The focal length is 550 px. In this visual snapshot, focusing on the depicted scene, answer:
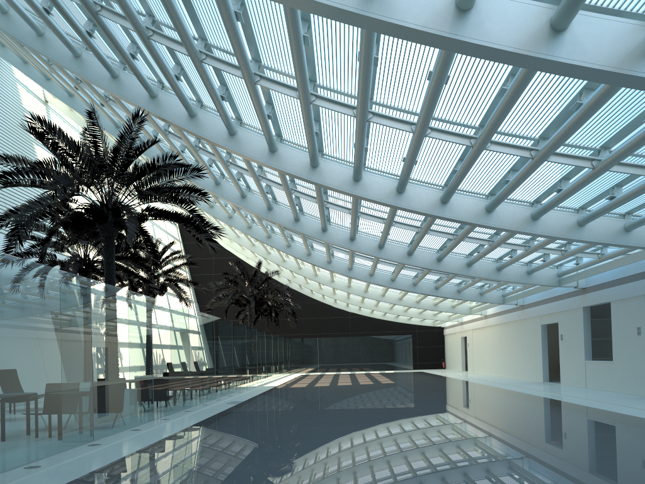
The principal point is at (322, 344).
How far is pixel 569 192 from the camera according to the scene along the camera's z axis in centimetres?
965

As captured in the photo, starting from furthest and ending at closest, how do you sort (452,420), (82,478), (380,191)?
1. (380,191)
2. (452,420)
3. (82,478)

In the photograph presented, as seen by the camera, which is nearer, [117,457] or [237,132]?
[117,457]

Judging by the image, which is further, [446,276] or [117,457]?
[446,276]

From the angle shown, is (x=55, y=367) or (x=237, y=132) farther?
(x=237, y=132)

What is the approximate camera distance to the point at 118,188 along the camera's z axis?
11.6 metres

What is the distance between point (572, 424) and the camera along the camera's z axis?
9.65 metres

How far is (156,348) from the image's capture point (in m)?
12.0

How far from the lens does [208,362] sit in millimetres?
16668

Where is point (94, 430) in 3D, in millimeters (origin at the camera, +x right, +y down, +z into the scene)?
(-3720, 1398, 8946)

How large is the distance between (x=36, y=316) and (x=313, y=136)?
573cm

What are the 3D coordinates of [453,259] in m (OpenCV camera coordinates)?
(4.19, -2.72, 17.60)

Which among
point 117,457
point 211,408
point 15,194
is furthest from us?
point 15,194

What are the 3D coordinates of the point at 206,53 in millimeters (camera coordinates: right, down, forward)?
(-1857, -4662, 8821)

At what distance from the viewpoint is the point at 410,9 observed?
18.0ft

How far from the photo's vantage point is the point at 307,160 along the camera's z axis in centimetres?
1172

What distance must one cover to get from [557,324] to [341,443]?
86.0 feet

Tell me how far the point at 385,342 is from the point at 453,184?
1218 inches

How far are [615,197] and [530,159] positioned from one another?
2275 mm

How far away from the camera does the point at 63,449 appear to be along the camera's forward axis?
7974 millimetres

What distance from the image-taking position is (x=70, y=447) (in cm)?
818

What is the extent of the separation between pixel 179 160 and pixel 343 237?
7395 millimetres

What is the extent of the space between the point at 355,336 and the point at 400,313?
7293 millimetres
